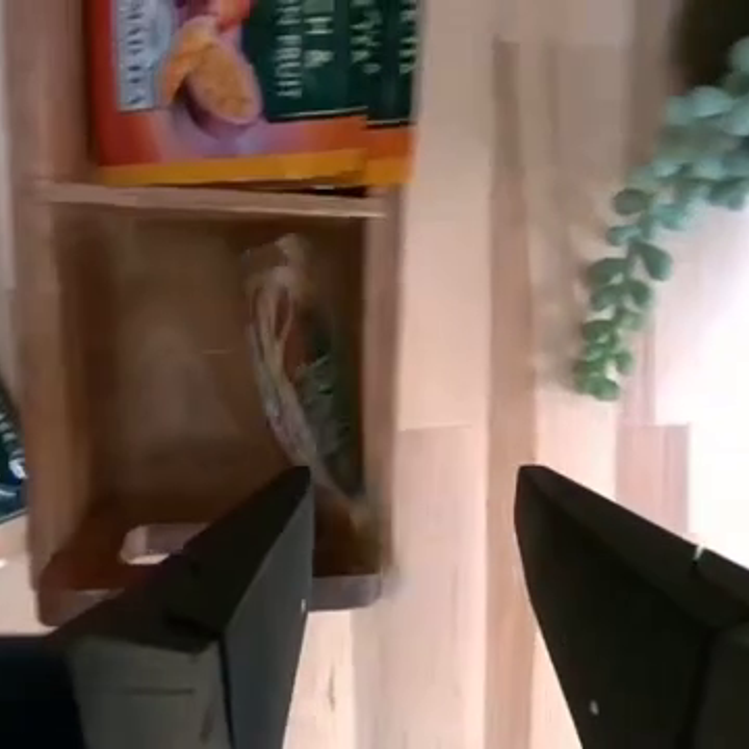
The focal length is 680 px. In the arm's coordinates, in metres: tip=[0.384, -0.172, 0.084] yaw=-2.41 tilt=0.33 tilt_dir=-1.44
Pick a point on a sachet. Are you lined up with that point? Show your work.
Sachet: at (304, 396)
Going straight down, the gripper lands at: (377, 445)
Error right in the image ≈ -0.015 m
Error up in the image ≈ 0.011 m
Image right, in the arm's axes = (cos(yaw), sin(yaw)) = (cos(-2.41), sin(-2.41)) = (-0.744, -0.668)
Image up, in the arm's axes = (-sin(yaw), cos(yaw)) = (0.668, -0.744)
Move = error right × image right + error up × image up = -0.015 × (-0.744, -0.668) + 0.011 × (0.668, -0.744) = (0.019, 0.002) m
New position = tip + move = (0.384, -0.172) + (0.019, 0.002) = (0.403, -0.170) m
Distance to move = √(0.019² + 0.002²) = 0.019 m
Lined up (within 0.02 m)? 0.019 < 0.02, so yes
